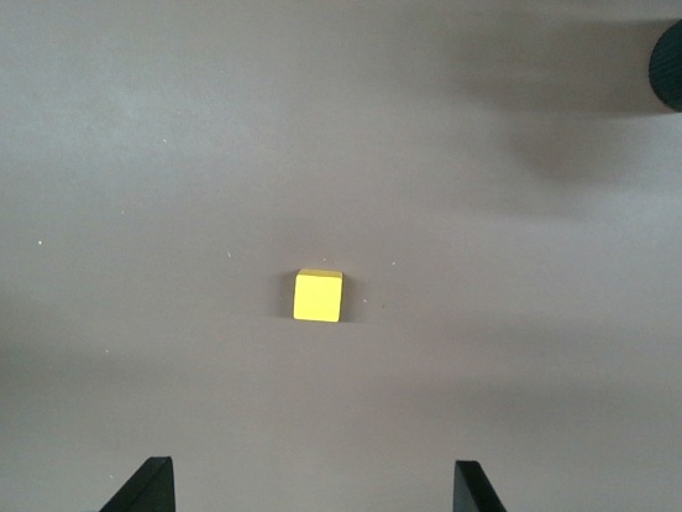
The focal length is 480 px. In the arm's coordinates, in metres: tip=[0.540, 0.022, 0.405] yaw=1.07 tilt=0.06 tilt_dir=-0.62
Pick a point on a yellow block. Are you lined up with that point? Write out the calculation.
Yellow block: pixel (318, 287)
Spot straight below the gripper: (339, 297)
Offset right in the picture: about -0.022 m
Offset up in the picture: about 0.011 m
Picture right, in the arm's axes = (cos(yaw), sin(yaw)) = (cos(1.07), sin(1.07)) = (0.480, 0.877)
Picture up, in the arm's axes = (-sin(yaw), cos(yaw)) = (-0.877, 0.480)
Move = offset right * picture right + offset up * picture up = -0.022 * (0.480, 0.877) + 0.011 * (-0.877, 0.480) = (-0.020, -0.014) m
Target = tip + move = (0.540, 0.022) + (-0.020, -0.014) = (0.520, 0.008) m
Distance to move = sqrt((-0.020)^2 + (-0.014)^2) = 0.024 m
Lined up (within 0.02 m)? 0.024 >= 0.02, so no
